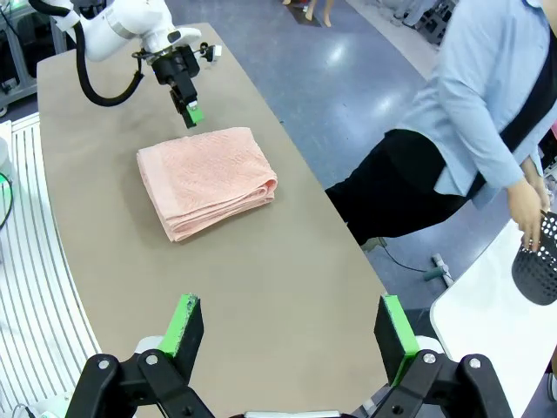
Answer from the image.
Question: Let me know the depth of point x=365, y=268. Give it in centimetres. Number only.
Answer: 70.2

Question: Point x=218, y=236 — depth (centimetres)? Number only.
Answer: 63.0

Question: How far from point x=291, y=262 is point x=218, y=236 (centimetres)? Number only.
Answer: 16.1

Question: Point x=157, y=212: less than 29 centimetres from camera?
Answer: nope

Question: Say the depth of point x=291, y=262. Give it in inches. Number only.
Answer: 25.8

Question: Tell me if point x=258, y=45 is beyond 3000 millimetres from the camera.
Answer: nope

